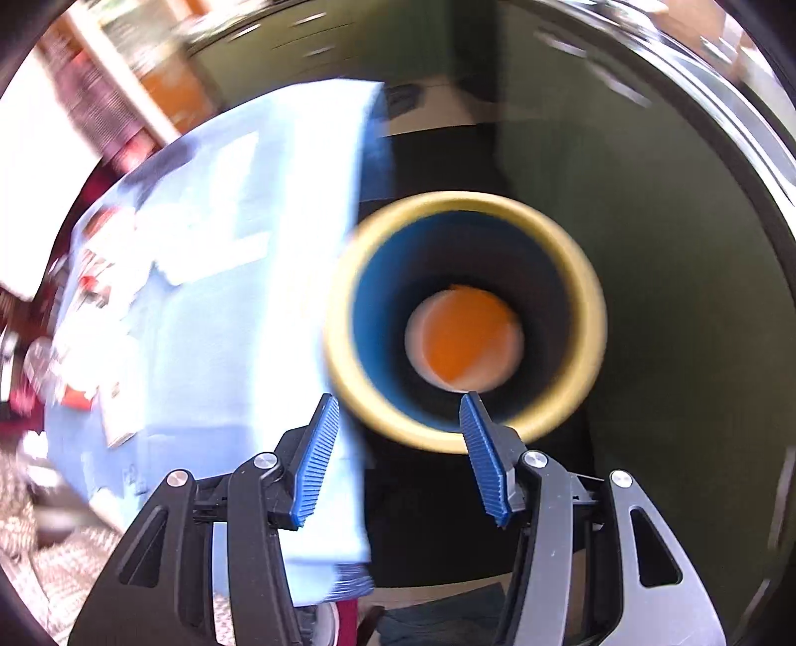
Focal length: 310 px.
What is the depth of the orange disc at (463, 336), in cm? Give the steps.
Actual size ≈ 12.6 cm
Edge pixels: (460, 393), (467, 285)
Size in the image = sqrt((467 - 460)^2 + (393 - 285)^2) = 108 px
Depth = focal length * actual size / size in the image = 310 * 12.6 / 108 = 36.2 cm
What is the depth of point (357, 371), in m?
0.219
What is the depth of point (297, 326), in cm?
19.9
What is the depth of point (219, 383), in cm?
19.5
